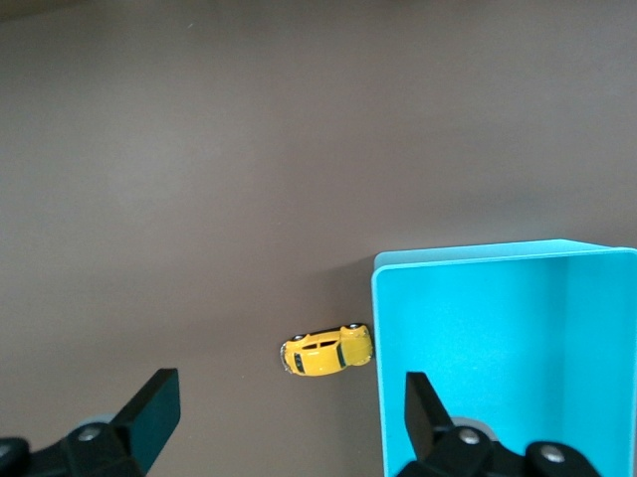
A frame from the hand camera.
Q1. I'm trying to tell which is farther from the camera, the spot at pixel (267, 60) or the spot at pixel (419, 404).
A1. spot at pixel (267, 60)

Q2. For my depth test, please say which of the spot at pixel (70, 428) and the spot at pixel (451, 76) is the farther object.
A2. spot at pixel (70, 428)

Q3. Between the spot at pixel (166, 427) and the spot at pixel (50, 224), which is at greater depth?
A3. spot at pixel (50, 224)

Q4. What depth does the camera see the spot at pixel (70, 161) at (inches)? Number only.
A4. 17.8

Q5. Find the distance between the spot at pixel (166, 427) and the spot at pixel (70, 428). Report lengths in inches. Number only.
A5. 20.1

